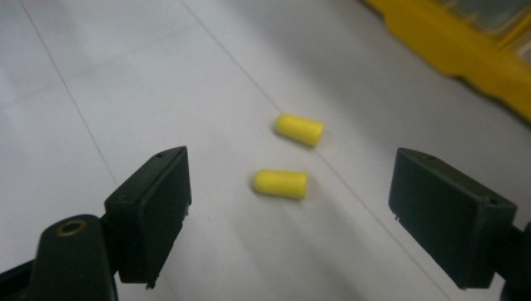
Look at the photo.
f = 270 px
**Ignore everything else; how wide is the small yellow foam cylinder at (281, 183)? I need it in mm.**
roughly 11mm

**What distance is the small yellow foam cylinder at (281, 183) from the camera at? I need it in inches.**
I'd estimate 5in.

